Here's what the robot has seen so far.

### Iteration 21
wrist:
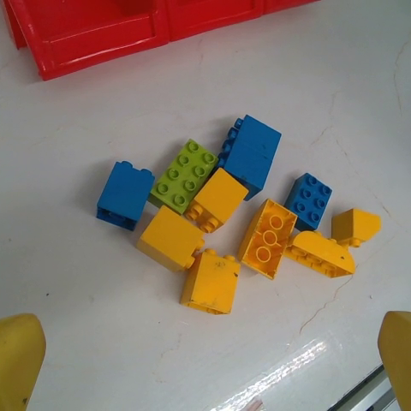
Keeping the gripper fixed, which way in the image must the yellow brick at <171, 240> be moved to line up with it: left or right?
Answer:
right
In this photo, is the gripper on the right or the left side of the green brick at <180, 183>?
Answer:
right

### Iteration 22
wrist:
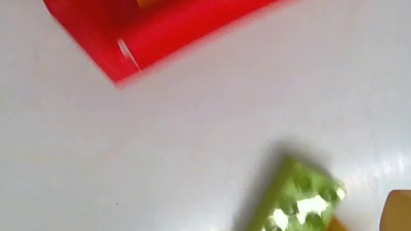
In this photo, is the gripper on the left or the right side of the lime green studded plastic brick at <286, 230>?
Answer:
left
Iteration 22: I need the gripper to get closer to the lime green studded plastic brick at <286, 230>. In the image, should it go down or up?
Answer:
down
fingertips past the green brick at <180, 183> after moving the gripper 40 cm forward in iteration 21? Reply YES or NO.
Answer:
YES
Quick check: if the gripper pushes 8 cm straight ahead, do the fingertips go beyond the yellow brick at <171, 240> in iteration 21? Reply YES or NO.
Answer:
NO
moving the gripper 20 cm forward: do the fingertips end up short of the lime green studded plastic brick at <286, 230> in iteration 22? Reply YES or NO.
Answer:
NO
